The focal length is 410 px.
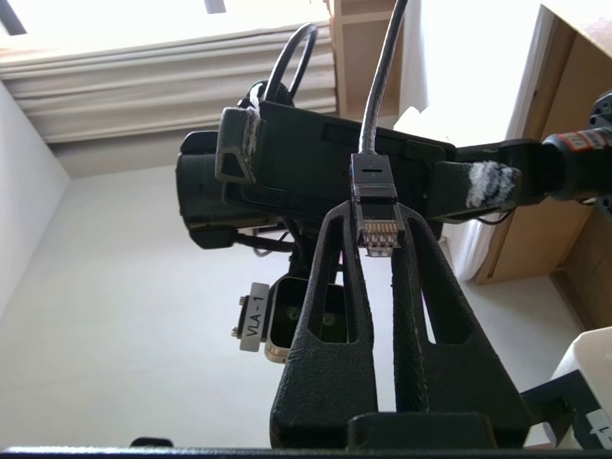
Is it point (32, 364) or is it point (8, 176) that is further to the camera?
point (8, 176)

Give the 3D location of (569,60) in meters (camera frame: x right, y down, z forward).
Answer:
(0.687, -0.440, 1.018)

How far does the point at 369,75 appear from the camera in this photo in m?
2.219

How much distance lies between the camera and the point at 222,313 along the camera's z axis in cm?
174.5

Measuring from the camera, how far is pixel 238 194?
0.656 ft

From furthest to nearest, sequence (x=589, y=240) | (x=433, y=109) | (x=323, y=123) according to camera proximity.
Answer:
1. (x=433, y=109)
2. (x=589, y=240)
3. (x=323, y=123)

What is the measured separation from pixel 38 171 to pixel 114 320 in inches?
41.30

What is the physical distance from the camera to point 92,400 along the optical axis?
5.103ft

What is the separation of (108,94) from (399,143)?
2415mm

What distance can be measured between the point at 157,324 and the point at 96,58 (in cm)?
136.1

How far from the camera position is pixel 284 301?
0.218 m

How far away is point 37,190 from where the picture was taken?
7.408ft

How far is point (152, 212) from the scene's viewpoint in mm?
2251

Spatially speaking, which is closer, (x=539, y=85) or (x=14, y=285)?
(x=539, y=85)

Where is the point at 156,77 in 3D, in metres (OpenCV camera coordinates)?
(-0.771, -0.788, 2.198)

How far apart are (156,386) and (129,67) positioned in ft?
5.129

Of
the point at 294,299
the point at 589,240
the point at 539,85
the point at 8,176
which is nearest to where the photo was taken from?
the point at 294,299

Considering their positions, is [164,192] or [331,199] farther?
[164,192]

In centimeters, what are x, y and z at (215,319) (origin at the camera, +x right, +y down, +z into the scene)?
(-37.0, 37.0, 172.4)

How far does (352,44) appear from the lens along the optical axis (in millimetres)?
2119

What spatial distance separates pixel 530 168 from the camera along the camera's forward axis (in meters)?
0.453

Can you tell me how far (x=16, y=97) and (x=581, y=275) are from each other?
282.1 cm

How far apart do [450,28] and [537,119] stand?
1.762ft
